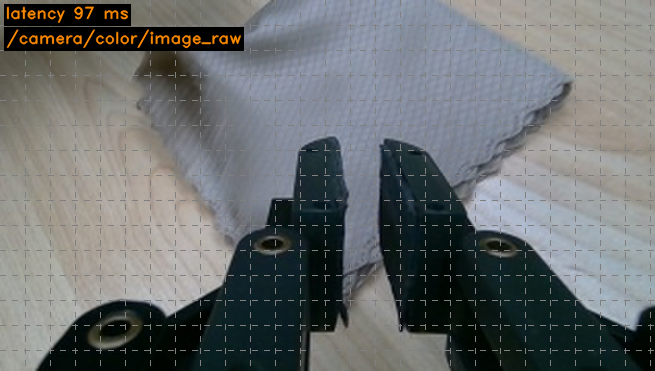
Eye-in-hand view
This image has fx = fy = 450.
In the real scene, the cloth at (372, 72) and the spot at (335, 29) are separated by 0.027 metres, point to point.
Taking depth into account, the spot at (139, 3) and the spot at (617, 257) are 0.250 metres apart.
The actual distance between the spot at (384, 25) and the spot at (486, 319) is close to 0.146 metres.
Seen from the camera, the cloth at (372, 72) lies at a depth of 0.174 metres.
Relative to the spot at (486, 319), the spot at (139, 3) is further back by 0.179 metres.
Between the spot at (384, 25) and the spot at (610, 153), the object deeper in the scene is the spot at (384, 25).
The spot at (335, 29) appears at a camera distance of 0.184 metres.
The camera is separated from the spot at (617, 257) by 0.128 metres.
